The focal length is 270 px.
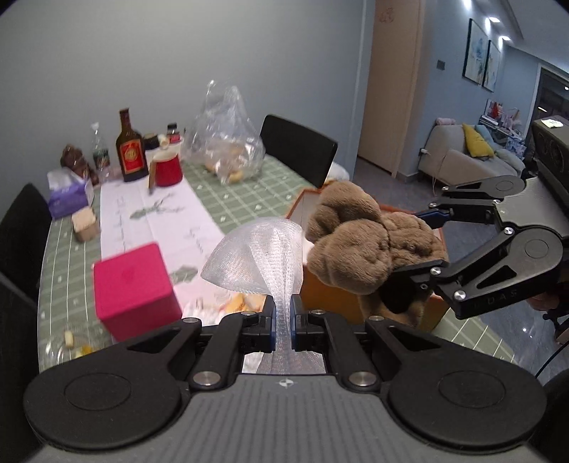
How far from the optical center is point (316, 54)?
3.598 ft

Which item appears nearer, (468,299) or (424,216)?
(468,299)

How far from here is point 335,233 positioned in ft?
0.547

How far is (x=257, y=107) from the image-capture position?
1103 millimetres

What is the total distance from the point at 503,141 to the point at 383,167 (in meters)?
2.318

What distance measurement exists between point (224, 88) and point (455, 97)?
2.695m

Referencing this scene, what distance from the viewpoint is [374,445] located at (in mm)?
38

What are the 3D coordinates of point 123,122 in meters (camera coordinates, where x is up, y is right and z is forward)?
(0.365, -0.510, 0.673)

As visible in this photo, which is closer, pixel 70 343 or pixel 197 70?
pixel 70 343

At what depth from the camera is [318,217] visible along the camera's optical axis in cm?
18.5

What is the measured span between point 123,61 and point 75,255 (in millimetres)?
690

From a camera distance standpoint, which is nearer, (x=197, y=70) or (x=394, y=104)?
(x=197, y=70)

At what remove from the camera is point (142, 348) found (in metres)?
0.073

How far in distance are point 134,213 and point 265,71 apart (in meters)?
0.833

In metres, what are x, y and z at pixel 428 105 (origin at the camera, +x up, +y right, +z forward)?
(1.253, 1.362, 2.026)

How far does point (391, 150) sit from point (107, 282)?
2.766 m

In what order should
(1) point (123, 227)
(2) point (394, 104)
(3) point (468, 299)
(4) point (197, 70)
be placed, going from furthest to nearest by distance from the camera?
(2) point (394, 104)
(4) point (197, 70)
(1) point (123, 227)
(3) point (468, 299)

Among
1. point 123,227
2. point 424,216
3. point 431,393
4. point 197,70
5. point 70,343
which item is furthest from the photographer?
point 197,70

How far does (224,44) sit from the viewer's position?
33.04 inches

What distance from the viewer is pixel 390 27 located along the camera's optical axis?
1.827 m

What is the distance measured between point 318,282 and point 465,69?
10.585 ft

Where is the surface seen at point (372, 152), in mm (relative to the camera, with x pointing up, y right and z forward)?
(946, 975, 2738)

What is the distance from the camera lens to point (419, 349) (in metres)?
0.076
